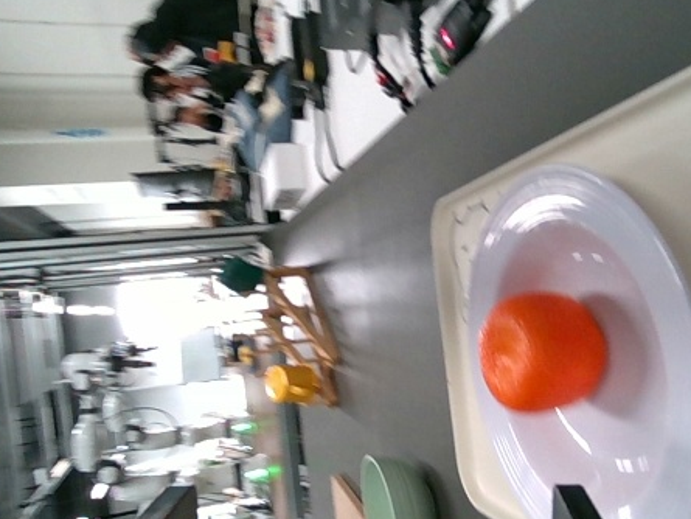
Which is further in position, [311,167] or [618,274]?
[311,167]

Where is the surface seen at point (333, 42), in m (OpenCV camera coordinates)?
(-0.013, -0.248, 0.707)

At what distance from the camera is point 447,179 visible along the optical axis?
0.529 meters

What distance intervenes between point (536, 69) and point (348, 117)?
1.672 feet

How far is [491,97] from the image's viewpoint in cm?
44.3

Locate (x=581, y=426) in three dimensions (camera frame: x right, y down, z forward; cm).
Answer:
(14.5, 10.3, 35.2)

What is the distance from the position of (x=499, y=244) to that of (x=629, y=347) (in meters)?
0.114

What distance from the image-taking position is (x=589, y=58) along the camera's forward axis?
1.078ft

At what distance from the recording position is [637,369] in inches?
11.87

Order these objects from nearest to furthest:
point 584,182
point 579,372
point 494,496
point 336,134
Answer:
point 584,182, point 579,372, point 494,496, point 336,134

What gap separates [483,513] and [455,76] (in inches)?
14.26

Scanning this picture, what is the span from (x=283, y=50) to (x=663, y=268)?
110.7cm

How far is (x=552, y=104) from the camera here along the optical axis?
14.44 inches

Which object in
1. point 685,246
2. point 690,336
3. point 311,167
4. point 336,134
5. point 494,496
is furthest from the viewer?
point 311,167

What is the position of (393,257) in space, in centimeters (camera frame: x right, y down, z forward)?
(5.6, -0.2, 69.3)

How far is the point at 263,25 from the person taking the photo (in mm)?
1456

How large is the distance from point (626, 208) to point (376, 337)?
1.843 feet

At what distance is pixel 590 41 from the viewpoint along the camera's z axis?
0.326 m

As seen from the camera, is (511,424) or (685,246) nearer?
(685,246)

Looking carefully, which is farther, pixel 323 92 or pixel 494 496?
pixel 323 92

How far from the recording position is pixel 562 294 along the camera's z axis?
1.071ft

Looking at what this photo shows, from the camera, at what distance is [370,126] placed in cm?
77.5

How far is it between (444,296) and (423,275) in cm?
7.2
